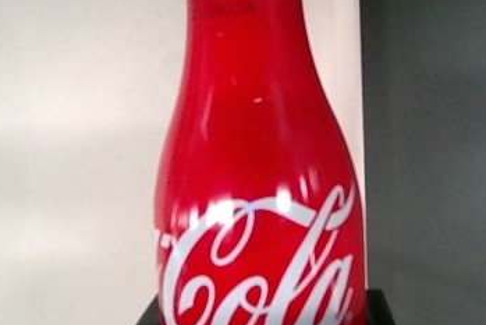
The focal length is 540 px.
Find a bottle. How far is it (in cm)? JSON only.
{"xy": [259, 214], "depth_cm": 10.7}
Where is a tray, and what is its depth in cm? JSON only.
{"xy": [16, 25], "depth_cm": 22.0}
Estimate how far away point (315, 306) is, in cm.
11.0
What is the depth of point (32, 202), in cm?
22.9
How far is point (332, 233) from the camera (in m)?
0.112
